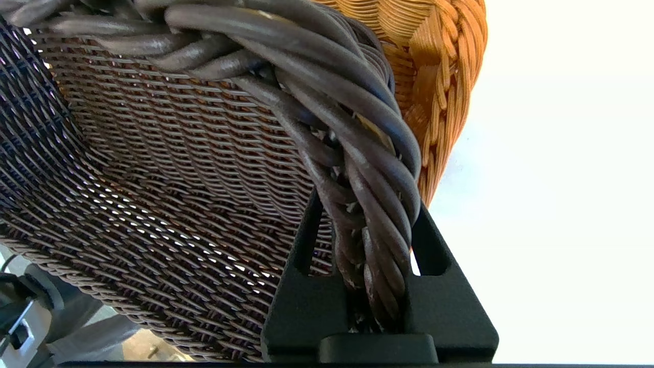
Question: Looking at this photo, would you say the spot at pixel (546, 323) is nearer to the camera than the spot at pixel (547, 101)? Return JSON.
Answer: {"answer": false}

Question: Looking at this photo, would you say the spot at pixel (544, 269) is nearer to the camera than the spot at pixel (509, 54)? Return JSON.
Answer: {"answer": false}

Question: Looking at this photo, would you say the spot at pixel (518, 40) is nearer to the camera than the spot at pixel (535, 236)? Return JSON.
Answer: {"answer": true}

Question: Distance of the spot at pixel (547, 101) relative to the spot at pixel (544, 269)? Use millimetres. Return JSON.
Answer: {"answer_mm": 134}

